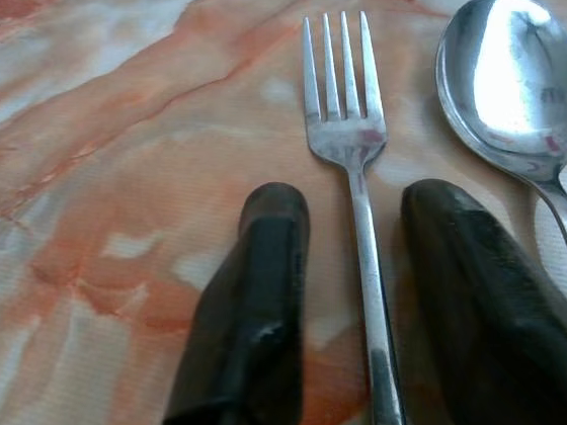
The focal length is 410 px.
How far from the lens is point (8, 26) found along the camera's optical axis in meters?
0.185

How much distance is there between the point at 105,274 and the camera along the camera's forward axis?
10.8 centimetres

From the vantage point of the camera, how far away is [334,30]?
0.150 meters

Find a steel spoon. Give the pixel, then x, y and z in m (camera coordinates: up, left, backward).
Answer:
(515, 73), at (0.042, -0.070, -0.120)

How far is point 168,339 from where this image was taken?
96 mm

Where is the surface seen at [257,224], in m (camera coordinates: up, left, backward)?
(-0.003, 0.006, -0.091)

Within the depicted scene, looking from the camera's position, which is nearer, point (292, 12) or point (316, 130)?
point (316, 130)

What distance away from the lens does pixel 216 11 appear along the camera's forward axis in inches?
6.68

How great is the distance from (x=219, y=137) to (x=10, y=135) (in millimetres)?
77

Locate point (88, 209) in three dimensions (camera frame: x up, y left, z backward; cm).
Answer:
(0.1, 5.7, -12.0)

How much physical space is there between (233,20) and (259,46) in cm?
2.2

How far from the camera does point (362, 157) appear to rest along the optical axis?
0.373 ft

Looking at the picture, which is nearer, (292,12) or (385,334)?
(385,334)

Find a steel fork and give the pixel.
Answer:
(345, 125)

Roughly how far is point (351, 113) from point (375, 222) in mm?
36

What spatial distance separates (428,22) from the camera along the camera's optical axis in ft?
0.481

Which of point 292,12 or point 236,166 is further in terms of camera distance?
point 292,12

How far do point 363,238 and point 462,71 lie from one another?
0.187ft

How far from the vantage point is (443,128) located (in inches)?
4.60
